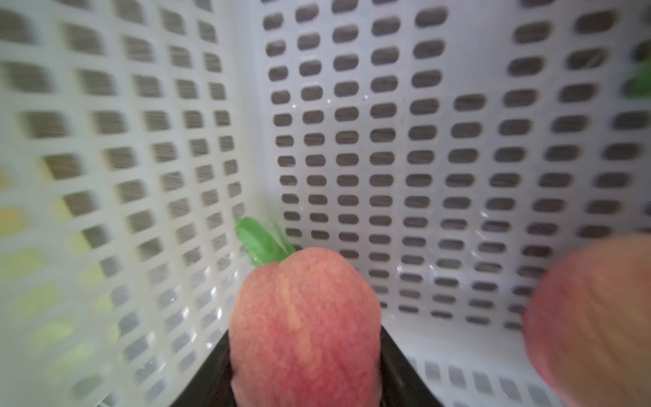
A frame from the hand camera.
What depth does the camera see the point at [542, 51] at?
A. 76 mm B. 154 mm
A.
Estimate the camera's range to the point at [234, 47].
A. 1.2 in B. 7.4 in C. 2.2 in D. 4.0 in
D.
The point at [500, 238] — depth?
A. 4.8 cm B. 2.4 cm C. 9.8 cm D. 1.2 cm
C.
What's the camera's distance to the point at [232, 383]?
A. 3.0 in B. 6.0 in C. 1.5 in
A.
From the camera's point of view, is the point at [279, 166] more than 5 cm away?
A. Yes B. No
A.
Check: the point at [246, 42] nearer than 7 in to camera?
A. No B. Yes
B.
